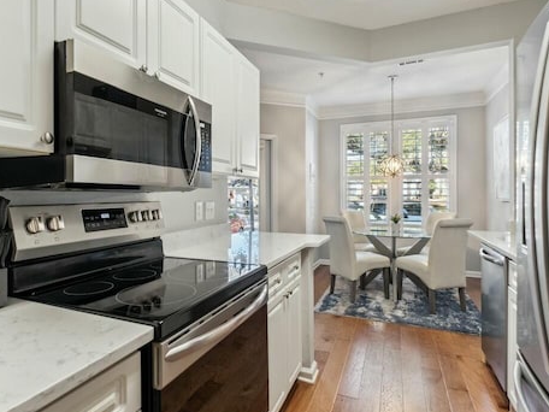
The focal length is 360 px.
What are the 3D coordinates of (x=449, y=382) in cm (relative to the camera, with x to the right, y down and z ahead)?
(112, 114, 246)

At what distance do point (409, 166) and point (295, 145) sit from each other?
1950 millimetres

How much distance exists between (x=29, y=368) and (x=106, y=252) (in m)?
0.82

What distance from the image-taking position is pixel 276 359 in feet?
6.04

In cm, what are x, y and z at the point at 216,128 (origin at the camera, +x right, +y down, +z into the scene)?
(-33, -43, 198)

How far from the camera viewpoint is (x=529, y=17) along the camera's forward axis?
300cm

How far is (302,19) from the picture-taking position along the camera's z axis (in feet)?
10.2

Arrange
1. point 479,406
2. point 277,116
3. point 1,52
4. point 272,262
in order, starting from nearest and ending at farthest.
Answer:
point 1,52 → point 272,262 → point 479,406 → point 277,116

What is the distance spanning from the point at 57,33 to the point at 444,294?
184 inches

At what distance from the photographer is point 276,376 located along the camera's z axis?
6.06 ft

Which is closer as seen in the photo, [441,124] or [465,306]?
[465,306]

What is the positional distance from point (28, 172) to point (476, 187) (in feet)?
19.4

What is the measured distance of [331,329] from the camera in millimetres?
3311

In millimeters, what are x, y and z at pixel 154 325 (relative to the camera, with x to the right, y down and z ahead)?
(-292, 291, 852)

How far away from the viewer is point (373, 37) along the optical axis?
3449 millimetres

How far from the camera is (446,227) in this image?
3.64 m

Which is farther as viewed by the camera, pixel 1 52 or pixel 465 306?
pixel 465 306

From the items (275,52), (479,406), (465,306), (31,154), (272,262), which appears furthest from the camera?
(465,306)

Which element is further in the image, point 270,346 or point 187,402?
point 270,346

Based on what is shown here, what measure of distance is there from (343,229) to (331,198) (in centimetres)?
243

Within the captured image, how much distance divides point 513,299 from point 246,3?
2664mm

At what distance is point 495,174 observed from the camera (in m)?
5.02

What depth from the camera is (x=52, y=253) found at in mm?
1205
